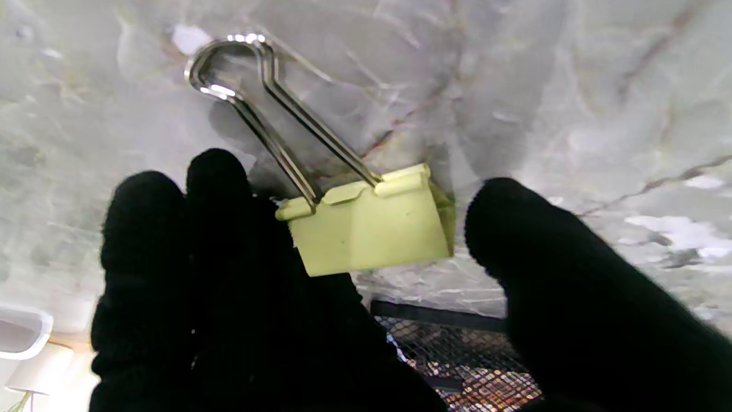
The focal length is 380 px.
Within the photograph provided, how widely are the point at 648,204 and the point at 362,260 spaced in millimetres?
83

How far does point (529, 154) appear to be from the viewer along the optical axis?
0.323 feet

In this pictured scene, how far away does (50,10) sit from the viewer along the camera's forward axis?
0.071m

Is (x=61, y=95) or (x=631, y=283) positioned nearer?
(x=631, y=283)

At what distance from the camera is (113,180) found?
125 mm

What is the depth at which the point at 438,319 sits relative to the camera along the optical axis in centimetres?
21.5

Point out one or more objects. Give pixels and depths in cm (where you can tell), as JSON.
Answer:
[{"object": "pale yellow binder clip", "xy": [374, 227], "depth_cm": 10.3}, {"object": "silver wire handle", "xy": [265, 106]}]

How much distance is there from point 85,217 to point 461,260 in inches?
6.28

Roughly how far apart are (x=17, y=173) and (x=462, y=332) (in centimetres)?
22.0

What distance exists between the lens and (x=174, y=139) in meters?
0.103

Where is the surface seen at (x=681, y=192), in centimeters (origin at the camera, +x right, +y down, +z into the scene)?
(8.4, -0.4, 10.7)

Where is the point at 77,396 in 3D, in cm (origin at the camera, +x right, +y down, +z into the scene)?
(-40.2, 26.6, 49.6)

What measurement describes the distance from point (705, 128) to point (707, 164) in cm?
1.5

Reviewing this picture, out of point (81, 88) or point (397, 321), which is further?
point (397, 321)

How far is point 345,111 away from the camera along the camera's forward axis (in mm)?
90

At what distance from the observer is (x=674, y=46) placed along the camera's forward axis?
0.071 metres

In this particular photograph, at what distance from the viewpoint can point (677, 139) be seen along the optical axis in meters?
0.091

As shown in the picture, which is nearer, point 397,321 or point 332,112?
point 332,112
